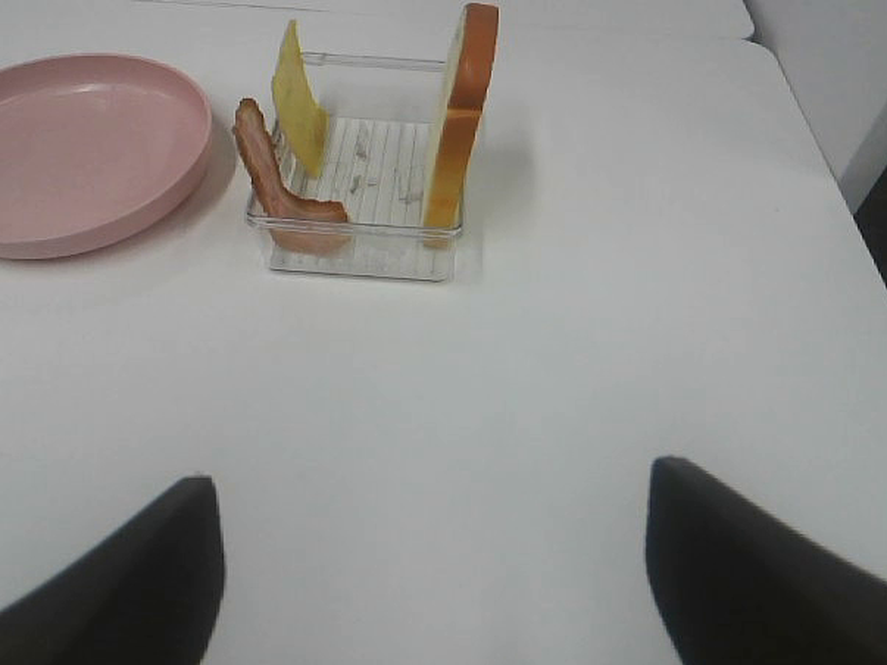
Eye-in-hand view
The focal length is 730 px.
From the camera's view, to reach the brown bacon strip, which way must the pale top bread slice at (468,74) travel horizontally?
left
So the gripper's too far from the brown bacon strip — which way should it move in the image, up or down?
up
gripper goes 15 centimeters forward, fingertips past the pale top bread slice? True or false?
false
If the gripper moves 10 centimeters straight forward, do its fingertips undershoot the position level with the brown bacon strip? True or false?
true
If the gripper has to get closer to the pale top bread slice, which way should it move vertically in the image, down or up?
up
